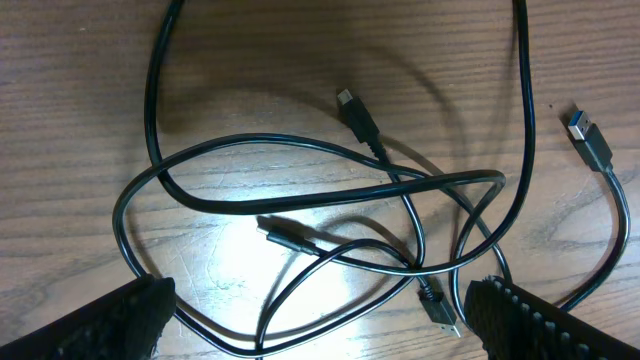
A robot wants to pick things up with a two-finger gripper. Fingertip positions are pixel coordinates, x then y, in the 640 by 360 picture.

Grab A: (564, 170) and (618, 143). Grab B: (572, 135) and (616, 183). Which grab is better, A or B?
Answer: A

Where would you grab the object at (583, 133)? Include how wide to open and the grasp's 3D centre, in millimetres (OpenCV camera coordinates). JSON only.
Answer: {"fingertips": [[572, 176], [616, 135]], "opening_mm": 36, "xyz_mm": [164, -15, 194]}

